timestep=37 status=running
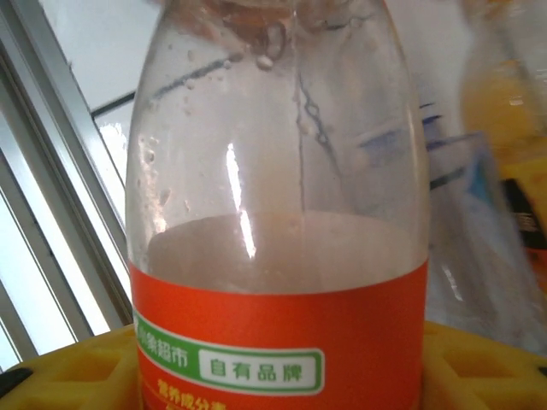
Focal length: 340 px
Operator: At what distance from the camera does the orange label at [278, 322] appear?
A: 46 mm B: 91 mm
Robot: A
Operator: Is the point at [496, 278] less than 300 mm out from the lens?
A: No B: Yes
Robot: B
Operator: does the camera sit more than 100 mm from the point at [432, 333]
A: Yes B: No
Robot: B
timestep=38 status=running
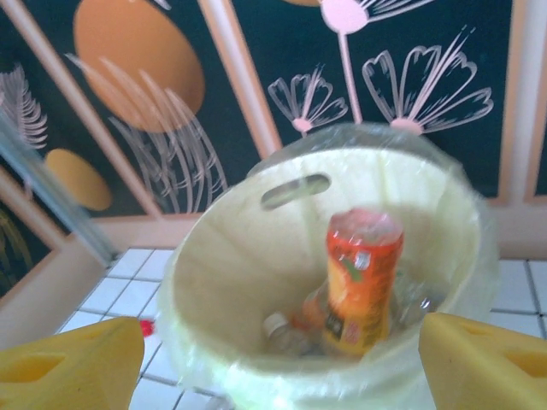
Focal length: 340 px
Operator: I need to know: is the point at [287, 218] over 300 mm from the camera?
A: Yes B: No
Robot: A
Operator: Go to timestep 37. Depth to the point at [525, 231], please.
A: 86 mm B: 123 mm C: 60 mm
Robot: B
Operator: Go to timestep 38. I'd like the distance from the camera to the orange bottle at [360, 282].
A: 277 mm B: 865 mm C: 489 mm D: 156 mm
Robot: A
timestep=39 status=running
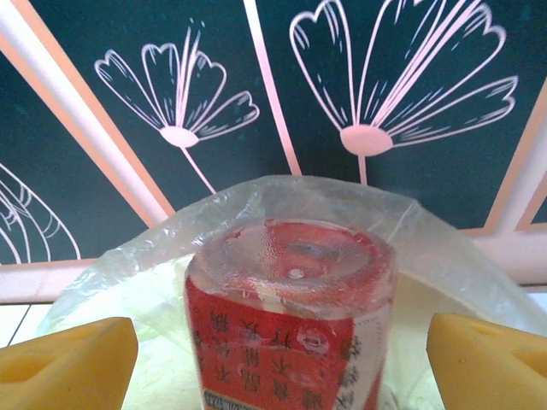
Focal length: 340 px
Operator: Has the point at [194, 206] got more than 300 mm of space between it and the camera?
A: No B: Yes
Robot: A
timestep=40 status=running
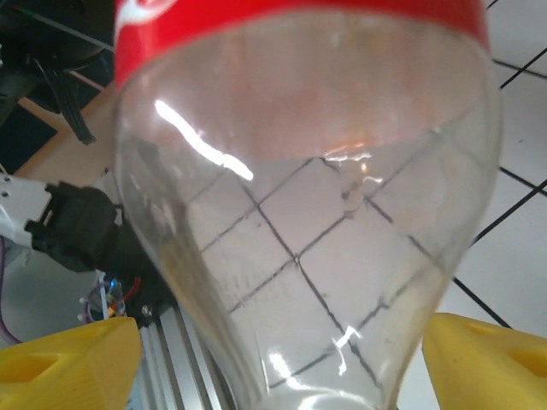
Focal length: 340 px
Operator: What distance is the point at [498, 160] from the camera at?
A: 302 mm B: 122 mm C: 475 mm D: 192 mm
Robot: A
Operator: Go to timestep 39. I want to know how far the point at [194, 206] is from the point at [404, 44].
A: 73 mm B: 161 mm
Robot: B
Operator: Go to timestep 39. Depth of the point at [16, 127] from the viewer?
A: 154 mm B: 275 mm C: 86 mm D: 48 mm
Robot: B
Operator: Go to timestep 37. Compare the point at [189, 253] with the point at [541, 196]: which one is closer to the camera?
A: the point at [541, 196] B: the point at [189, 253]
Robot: B
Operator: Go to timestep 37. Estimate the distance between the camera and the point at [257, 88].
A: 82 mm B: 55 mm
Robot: B
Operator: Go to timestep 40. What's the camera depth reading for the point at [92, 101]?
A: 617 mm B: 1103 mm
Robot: A
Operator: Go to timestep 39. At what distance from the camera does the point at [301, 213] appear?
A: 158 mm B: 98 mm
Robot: A
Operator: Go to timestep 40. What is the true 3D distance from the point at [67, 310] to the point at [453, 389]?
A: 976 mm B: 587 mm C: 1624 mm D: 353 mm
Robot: B
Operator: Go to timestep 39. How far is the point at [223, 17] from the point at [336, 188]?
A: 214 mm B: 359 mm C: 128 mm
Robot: C
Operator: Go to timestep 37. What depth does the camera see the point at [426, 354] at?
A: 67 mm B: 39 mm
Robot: A
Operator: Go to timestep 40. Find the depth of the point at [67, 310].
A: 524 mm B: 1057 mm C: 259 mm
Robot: A
